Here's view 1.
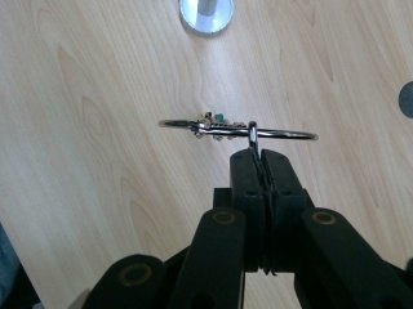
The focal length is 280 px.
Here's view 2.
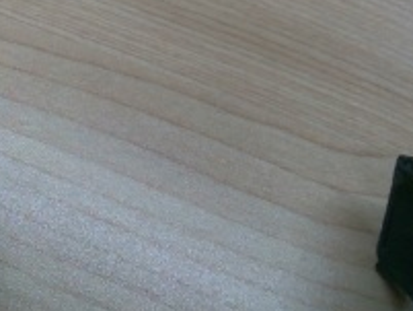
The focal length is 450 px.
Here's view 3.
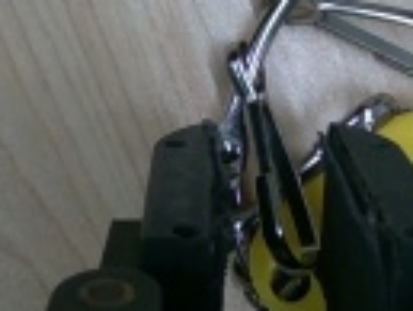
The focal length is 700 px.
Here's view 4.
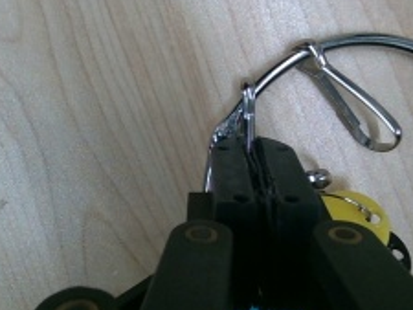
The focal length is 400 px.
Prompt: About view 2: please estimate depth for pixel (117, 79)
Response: about 11.3 cm

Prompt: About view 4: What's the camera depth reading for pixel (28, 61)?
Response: about 10.8 cm

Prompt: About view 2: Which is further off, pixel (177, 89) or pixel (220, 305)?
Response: pixel (177, 89)

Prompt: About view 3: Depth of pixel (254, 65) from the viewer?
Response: about 11.9 cm

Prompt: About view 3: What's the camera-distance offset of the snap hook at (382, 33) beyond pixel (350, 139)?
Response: about 2.9 cm

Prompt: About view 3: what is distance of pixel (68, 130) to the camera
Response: about 11.9 cm

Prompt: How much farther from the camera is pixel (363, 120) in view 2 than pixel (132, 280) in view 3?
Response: 4.8 cm

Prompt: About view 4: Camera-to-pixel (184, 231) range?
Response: about 7.3 cm

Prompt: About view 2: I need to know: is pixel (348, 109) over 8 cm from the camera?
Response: yep

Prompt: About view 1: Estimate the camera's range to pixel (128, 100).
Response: about 31.6 cm

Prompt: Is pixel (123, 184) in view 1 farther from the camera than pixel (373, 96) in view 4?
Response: yep

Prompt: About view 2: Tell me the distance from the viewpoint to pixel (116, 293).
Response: about 9.1 cm

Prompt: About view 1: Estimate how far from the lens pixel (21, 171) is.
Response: about 31.2 cm

